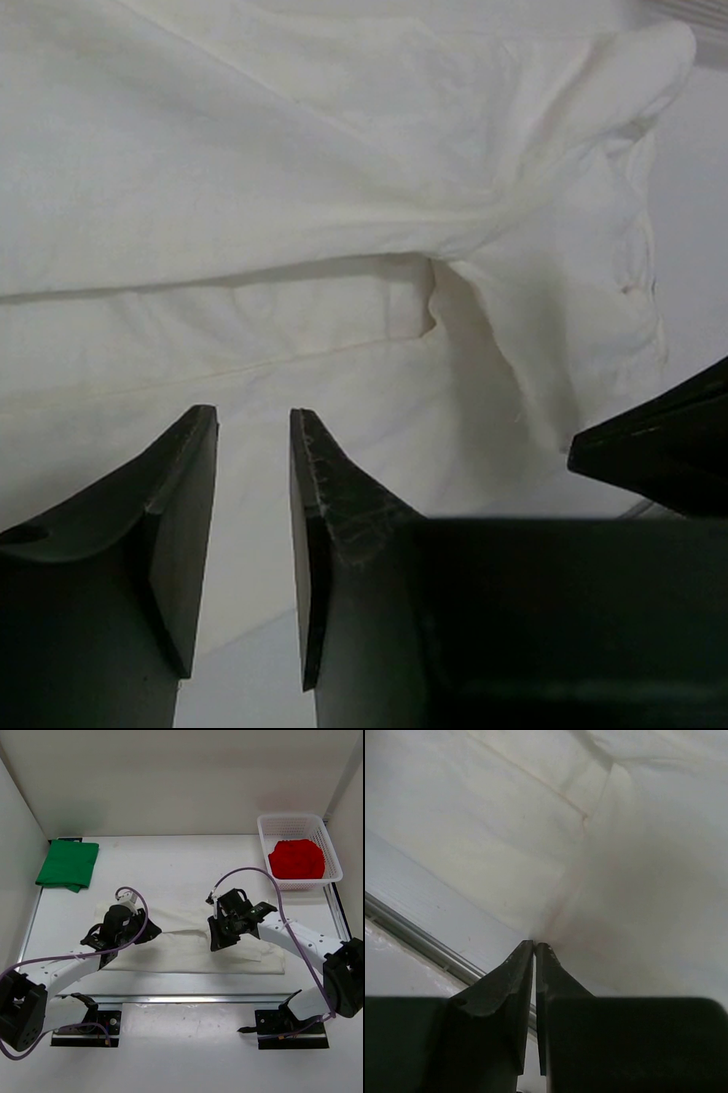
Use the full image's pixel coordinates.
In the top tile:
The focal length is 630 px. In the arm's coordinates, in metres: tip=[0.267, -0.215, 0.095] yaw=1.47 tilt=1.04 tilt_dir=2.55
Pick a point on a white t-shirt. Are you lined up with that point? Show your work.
White t-shirt: pixel (174, 171)
Going straight down, the gripper lands at: (108, 397)
Gap right in the image: about 0.023 m
Gap up in the image: about 0.080 m
Image right, in the arm's axes = (cos(yaw), sin(yaw)) = (cos(1.47), sin(1.47)) = (0.101, 0.995)
Image up, in the arm's axes = (-sin(yaw), cos(yaw)) = (-0.995, 0.101)
Move = gap right * image right + gap up * image up = 0.023 * (0.101, 0.995) + 0.080 * (-0.995, 0.101) = (-0.077, 0.031) m
Target = tip + move = (0.267, -0.215) + (-0.077, 0.031) = (0.190, -0.184) m
Length of the move = sqrt((-0.077)^2 + 0.031^2) = 0.083 m
Lined up (within 0.02 m)? 0.083 >= 0.02, so no
